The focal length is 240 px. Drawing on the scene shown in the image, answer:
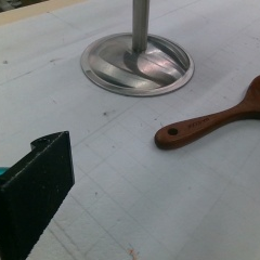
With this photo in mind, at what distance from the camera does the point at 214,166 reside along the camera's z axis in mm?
206

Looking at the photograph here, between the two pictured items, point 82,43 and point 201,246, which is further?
point 82,43

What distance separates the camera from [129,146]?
22.0 cm

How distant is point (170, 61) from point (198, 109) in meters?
0.09

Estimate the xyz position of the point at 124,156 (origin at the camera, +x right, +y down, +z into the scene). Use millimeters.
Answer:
(-5, 24, 213)

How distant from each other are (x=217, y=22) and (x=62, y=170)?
42.1 centimetres

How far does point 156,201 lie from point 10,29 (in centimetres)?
32.8

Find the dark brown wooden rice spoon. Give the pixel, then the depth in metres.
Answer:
(250, 107), 0.237 metres

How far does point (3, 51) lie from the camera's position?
319mm

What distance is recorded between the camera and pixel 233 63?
1.046 feet

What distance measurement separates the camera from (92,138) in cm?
22.7

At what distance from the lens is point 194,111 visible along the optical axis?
0.25 m

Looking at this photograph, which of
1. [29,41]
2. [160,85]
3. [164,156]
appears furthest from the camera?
[29,41]

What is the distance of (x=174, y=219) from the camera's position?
17.6cm

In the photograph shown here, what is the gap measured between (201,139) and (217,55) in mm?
166

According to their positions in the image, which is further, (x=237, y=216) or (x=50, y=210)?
(x=237, y=216)

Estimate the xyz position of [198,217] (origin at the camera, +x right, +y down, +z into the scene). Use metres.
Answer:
(0.053, 0.067, 0.176)

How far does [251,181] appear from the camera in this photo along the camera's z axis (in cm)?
19.6
